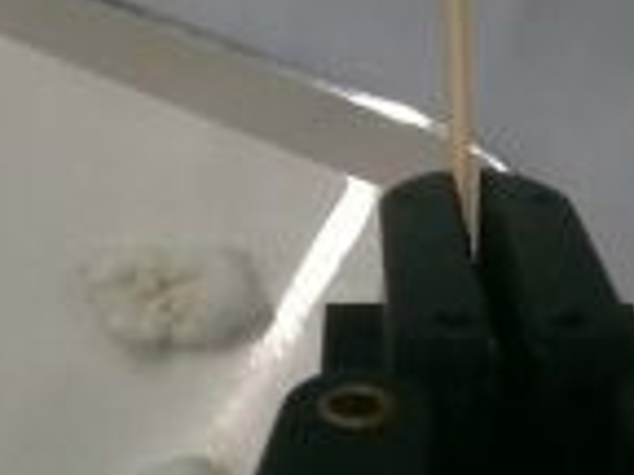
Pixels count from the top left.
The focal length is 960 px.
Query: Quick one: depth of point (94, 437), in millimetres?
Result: Approximately 160 mm.
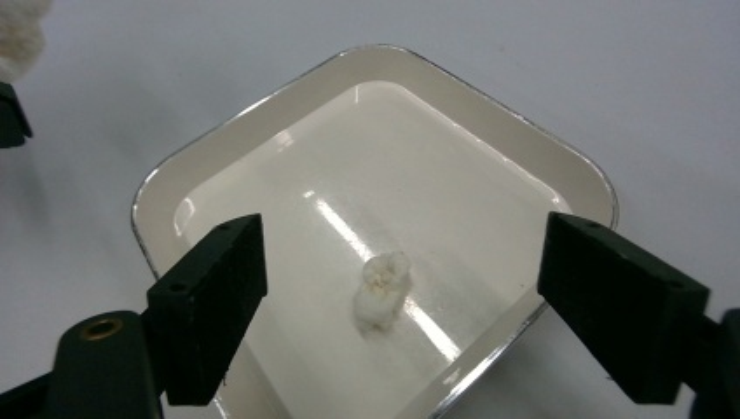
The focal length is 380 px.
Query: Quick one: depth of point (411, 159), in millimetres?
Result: Approximately 172 mm.
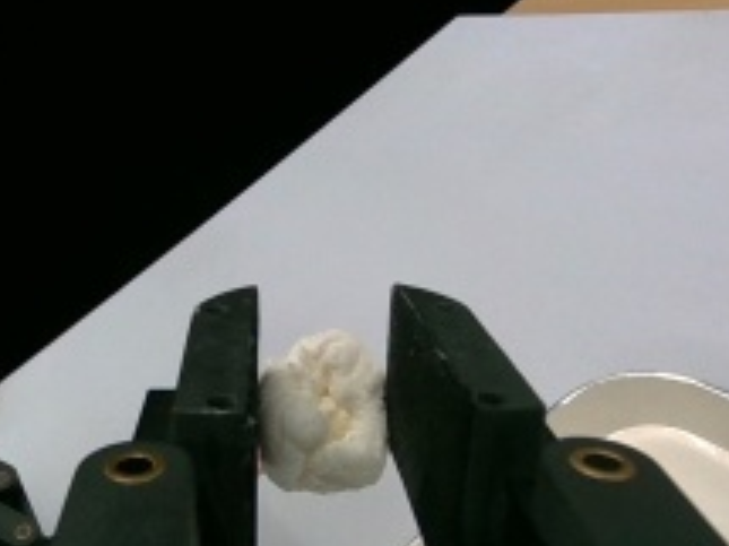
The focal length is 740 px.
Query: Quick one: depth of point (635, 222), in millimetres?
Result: Approximately 324 mm.
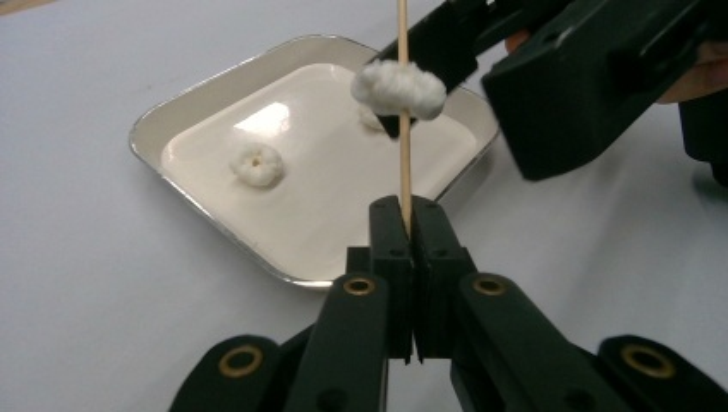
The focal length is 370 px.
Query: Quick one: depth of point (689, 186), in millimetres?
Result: Approximately 192 mm.
